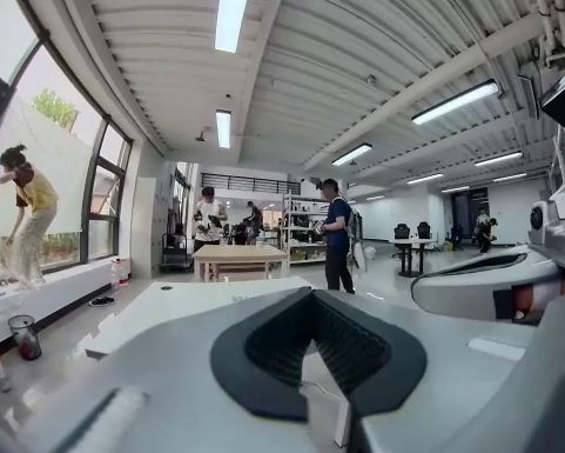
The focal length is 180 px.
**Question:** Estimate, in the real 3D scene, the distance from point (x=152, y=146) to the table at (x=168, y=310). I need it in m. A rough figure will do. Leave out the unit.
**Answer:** 4.2

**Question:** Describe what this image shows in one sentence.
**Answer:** A wide-angle view past a gripper's jaws into a bright workshop-style room with tables, shelves, large windows and several people standing around.

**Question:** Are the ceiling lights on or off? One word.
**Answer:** On

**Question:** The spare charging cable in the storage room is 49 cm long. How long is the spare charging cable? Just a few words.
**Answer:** 49 cm

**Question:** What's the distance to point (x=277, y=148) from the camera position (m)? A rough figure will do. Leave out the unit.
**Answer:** 4.1

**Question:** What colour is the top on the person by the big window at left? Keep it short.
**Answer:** Yellow

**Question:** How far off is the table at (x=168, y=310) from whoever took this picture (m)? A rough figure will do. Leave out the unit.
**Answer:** 0.6

